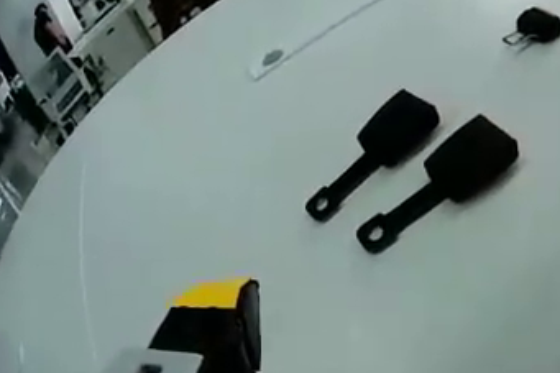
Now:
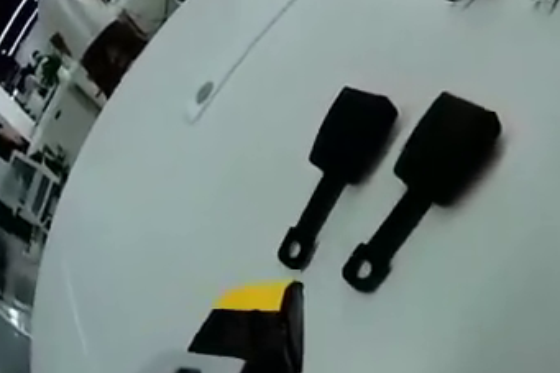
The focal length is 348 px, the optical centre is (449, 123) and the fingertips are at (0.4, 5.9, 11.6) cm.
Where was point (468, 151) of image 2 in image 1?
[487, 166]
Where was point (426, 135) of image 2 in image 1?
[456, 144]
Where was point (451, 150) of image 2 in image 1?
[474, 161]
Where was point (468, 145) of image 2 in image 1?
[489, 161]
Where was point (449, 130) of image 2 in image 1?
[476, 145]
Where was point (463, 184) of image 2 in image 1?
[476, 190]
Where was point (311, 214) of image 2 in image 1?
[344, 180]
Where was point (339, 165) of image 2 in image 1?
[379, 148]
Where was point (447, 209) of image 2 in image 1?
[458, 206]
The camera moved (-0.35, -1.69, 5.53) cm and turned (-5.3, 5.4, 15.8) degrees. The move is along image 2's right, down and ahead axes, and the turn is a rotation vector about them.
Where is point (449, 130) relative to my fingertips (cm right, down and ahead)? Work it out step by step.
Same point in image 1: (476, 145)
Lens distortion: small
With the camera's turn undone = (476, 145) rotated by (5.3, -5.4, -15.8) degrees = (444, 109)
Shift in y = 109 - 130 = -21 px
Pixels from centre = 109 - 123 = -14 px
Depth = (focal length * move down - pixels from centre * move ahead) / shift = (348 * (-1.69) - (-14) * 5.53) / (-21) = (-588.12 - (-77.42)) / (-21) = -510.7 / (-21) = 24.3 cm
Right of the camera = (x - centre x) * depth / focal length = (449 - 449) * 24.3 / 348 = 0.0 cm
Down from the camera = (y - centre y) * depth / focal length = (130 - 123) * 24.3 / 348 = 0.5 cm
From the fingertips = (right, down, depth) - fingertips = (0.0, 0.5, 24.3) - (0.4, 5.9, 11.6) = (-0.4, -5.4, 12.7) cm
Between the fingers? no
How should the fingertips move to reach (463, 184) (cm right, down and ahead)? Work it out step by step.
Same point in image 1: (476, 190)
Lens distortion: small
With the camera's turn undone = (476, 190) rotated by (5.3, -5.4, -15.8) degrees = (456, 152)
Shift in y = 152 - 184 = -32 px
Pixels from centre = 152 - 123 = 29 px
Depth = (focal length * move down - pixels from centre * move ahead) / shift = (348 * (-1.69) - 29 * 5.53) / (-32) = (-588.12 - 160.37) / (-32) = -748.49 / (-32) = 23.4 cm
Right of the camera = (x - centre x) * depth / focal length = (463 - 449) * 23.4 / 348 = 0.9 cm
Down from the camera = (y - centre y) * depth / focal length = (184 - 123) * 23.4 / 348 = 4.1 cm
From the fingertips = (right, down, depth) - fingertips = (0.9, 4.1, 23.4) - (0.4, 5.9, 11.6) = (0.5, -1.8, 11.8) cm
Between the fingers? no
